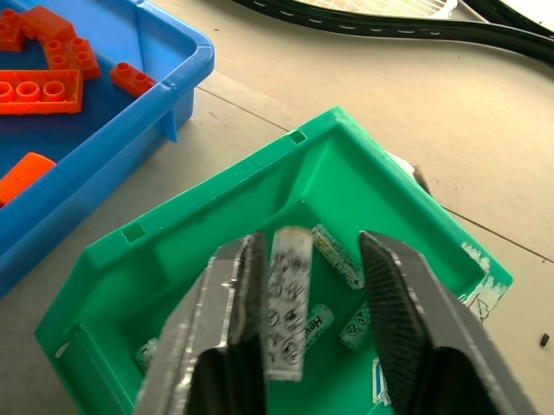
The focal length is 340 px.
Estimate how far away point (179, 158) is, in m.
0.228
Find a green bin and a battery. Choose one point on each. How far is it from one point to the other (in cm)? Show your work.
Green bin: pixel (172, 251), depth: about 15.6 cm
Battery: pixel (287, 302), depth: about 16.5 cm
Difference in the image plane: about 5.9 cm
Depth difference = 16.5 - 15.6 = 0.9 cm
Total distance = sqrt(difference in the image plane^2 + depth difference^2) = sqrt(5.9^2 + 0.9^2) = 6.0 cm
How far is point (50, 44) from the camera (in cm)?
23.1
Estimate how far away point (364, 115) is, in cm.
28.0
